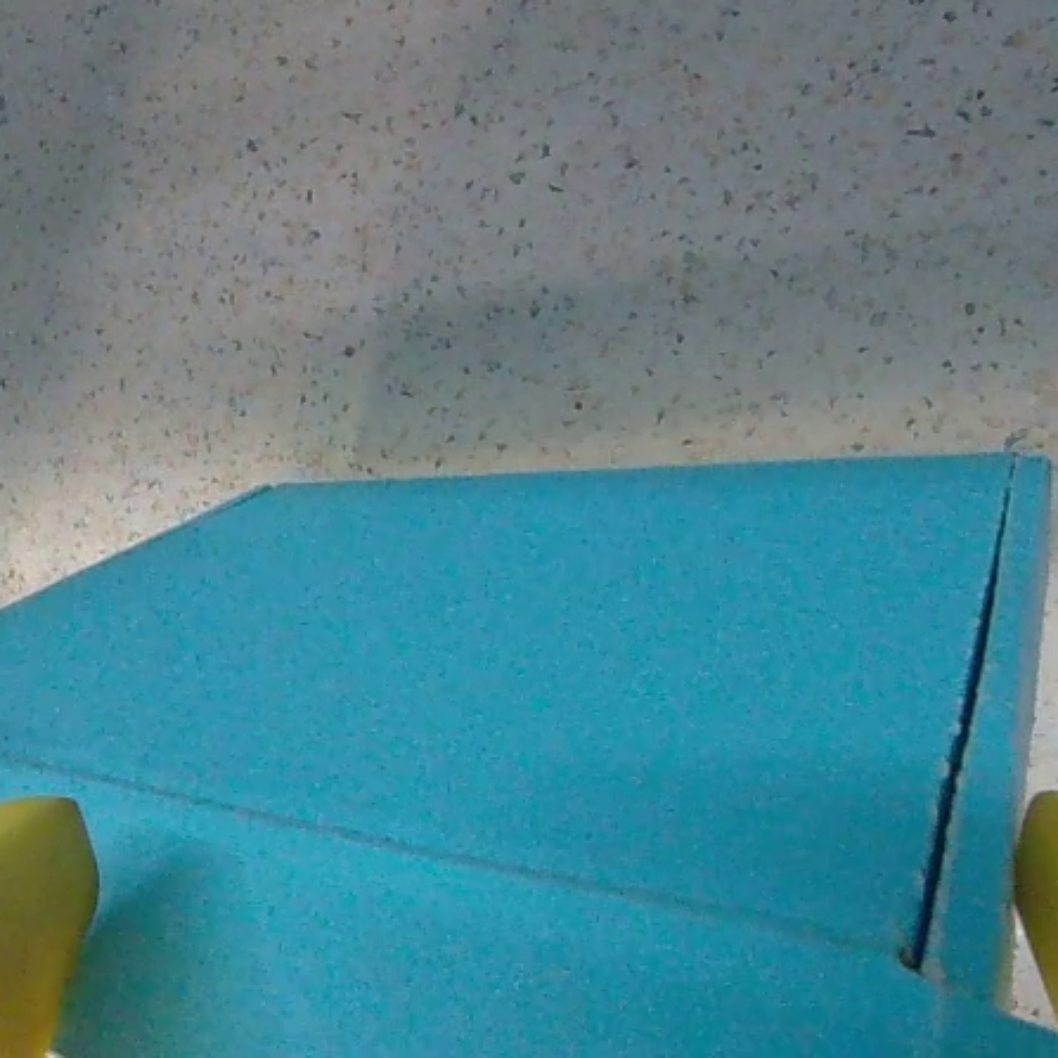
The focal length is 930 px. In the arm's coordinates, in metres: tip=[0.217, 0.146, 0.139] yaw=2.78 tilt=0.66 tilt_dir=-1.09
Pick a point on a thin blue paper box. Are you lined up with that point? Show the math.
Thin blue paper box: pixel (618, 760)
Spot straight below the gripper: (549, 843)
Error right in the picture: about 0.004 m
Error up in the picture: about 0.007 m
Picture right, in the arm's axes = (cos(yaw), sin(yaw)) = (cos(2.78), sin(2.78)) = (-0.935, 0.354)
Picture up, in the arm's axes = (-sin(yaw), cos(yaw)) = (-0.354, -0.935)
Move = error right * picture right + error up * picture up = 0.004 * (-0.935, 0.354) + 0.007 * (-0.354, -0.935) = (-0.006, -0.005) m
Goal = tip + move = (0.217, 0.146) + (-0.006, -0.005) = (0.211, 0.141) m
Distance to move = sqrt((-0.006)^2 + (-0.005)^2) = 0.008 m
Lined up (within 0.02 m)? 0.008 < 0.02, so yes
